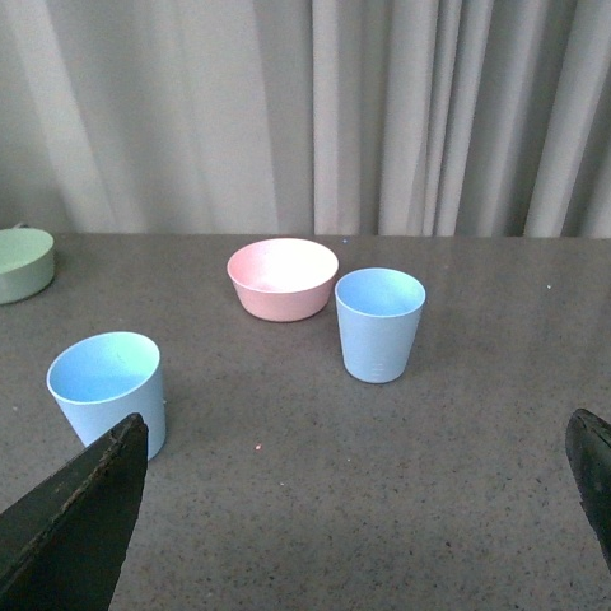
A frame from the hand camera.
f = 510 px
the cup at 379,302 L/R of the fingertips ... right
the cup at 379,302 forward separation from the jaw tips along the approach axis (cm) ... 34
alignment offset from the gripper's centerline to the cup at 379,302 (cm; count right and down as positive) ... 5, 16
